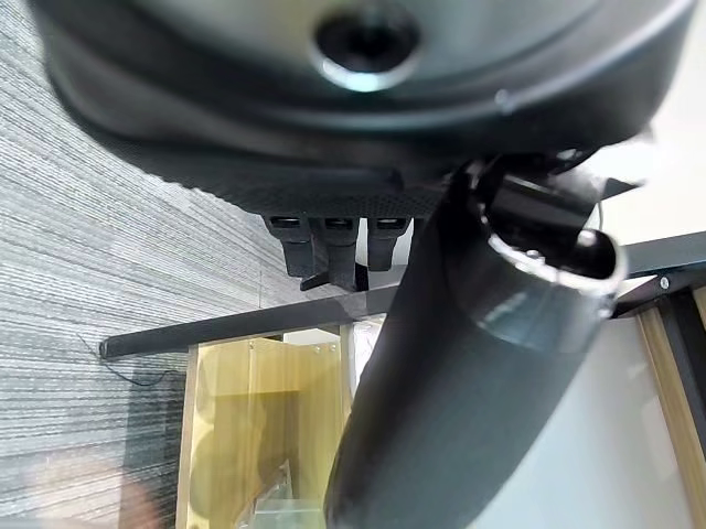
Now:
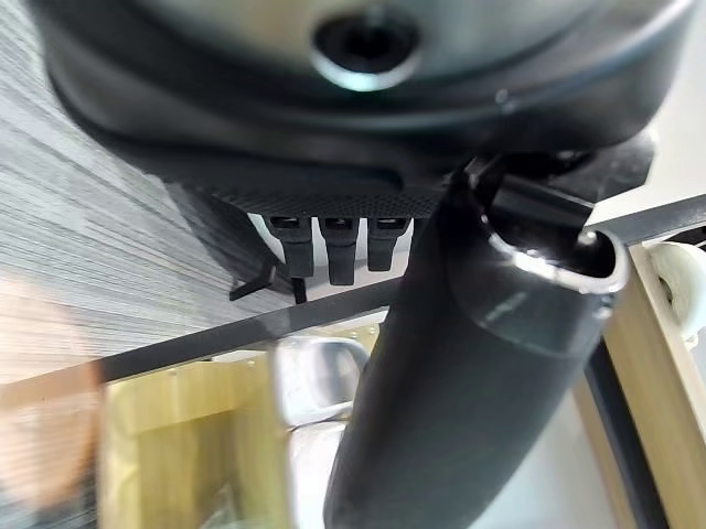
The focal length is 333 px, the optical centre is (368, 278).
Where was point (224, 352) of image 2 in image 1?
[306, 326]
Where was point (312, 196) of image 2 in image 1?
on the gripper
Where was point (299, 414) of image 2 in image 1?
hidden
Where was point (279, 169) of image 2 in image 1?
on the gripper
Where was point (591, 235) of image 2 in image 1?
on the gripper
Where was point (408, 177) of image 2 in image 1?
on the gripper
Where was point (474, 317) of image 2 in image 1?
on the gripper
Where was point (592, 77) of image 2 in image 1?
on the gripper
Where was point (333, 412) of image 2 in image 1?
hidden
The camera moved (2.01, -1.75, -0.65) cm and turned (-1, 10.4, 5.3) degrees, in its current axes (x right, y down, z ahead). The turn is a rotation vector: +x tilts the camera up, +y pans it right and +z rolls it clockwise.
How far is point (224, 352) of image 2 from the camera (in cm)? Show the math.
Match in image 1: (306, 326)
Lens distortion: small
Corrected for the turn = (306, 326) rotated by (1, -10.4, -5.3) degrees = (246, 331)
Shift in x = 246 − 224 = 22 px
Pixels from centre = 246 − 368 = -122 px
Depth = (focal length × move right − pixels from centre × move ahead) / shift = (333 × 2.01 − (-122) × (-0.65)) / 22 = (669.33 − 79.3) / 22 = 590.03 / 22 = 26.8 cm
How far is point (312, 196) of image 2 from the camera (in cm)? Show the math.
Match in image 1: it moves with the camera, so can't triangulate
Estimated depth ≈ 7.5 cm
